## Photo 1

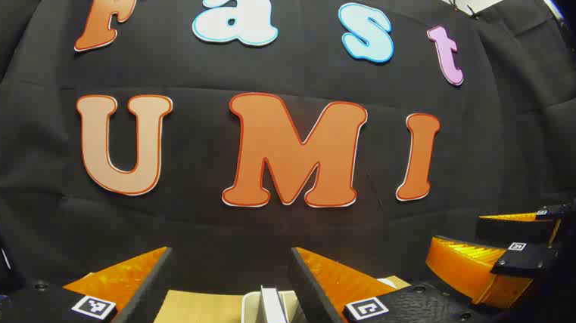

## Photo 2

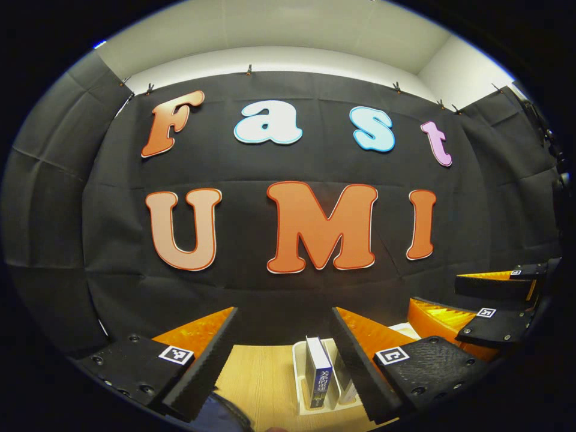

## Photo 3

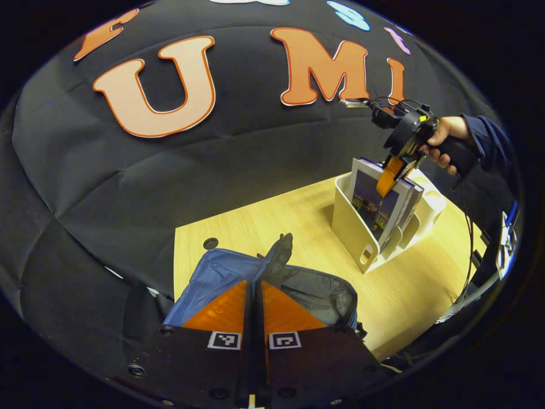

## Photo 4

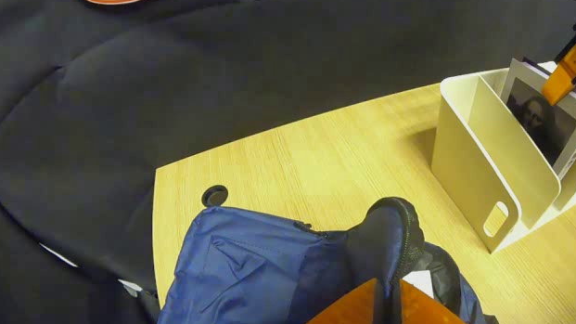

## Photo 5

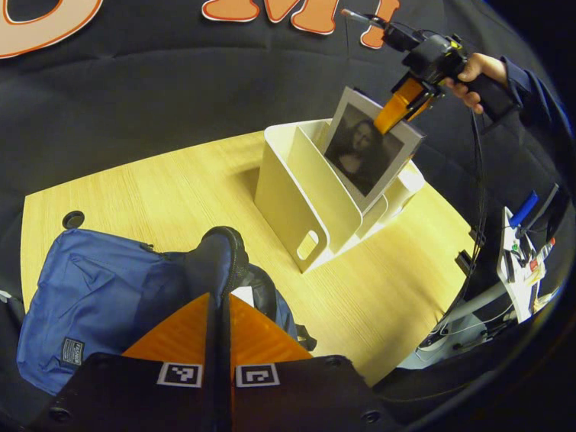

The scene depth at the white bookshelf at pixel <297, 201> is 418 mm.
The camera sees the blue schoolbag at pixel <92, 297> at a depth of 235 mm.
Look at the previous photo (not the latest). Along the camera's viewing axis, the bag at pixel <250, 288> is 331 mm out.
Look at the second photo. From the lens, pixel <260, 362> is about 502 mm away.
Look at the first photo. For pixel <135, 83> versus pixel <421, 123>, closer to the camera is pixel <135, 83>.
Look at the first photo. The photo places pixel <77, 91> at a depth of 484 mm.
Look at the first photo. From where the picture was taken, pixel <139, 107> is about 537 mm away.
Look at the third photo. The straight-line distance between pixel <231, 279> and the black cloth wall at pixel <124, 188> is 463 mm.
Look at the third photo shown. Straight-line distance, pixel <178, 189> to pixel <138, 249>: 325 mm.
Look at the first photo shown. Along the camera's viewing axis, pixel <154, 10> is 510 mm out.
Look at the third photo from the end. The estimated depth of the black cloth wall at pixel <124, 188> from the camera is 437 mm.
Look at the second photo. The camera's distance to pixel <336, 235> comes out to 613 mm.
